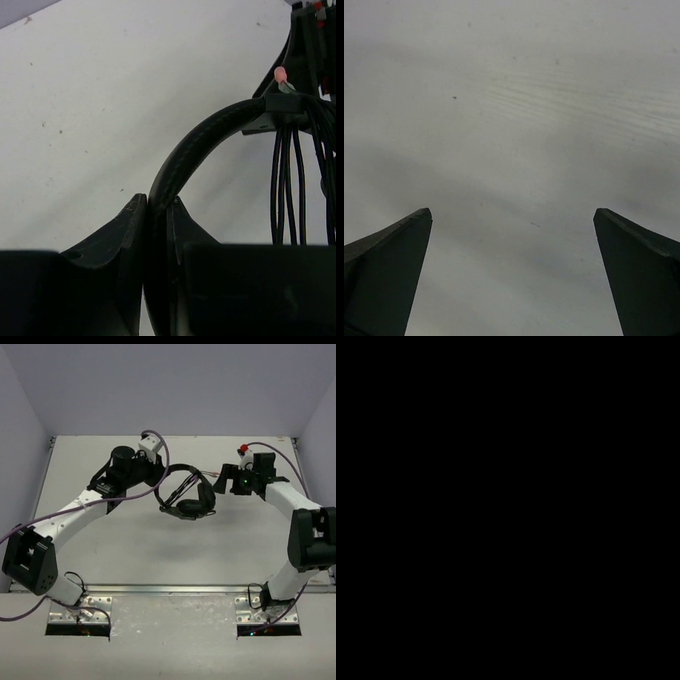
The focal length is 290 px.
greater camera distance (the spot at (226, 236), the headband at (199, 140))	the spot at (226, 236)
greater camera distance (the spot at (135, 244), the spot at (184, 4))	the spot at (184, 4)
greater camera distance (the spot at (213, 118), the spot at (280, 27))	the spot at (280, 27)
the spot at (198, 41) depth value	20.3 inches
direct distance the headband at (199, 140)–the spot at (198, 41)	17.4 inches
